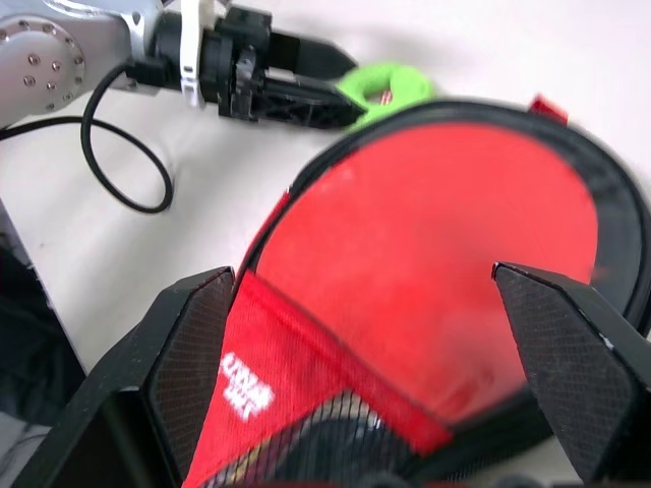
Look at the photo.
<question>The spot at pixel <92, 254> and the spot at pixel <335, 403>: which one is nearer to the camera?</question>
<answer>the spot at pixel <335, 403></answer>
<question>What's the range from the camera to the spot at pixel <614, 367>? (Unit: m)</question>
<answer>approx. 0.062 meters</answer>
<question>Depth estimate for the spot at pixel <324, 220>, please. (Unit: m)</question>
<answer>approx. 0.216 meters</answer>
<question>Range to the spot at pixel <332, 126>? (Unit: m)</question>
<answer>approx. 0.269 meters</answer>
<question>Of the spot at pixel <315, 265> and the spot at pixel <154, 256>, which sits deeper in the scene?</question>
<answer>the spot at pixel <154, 256></answer>
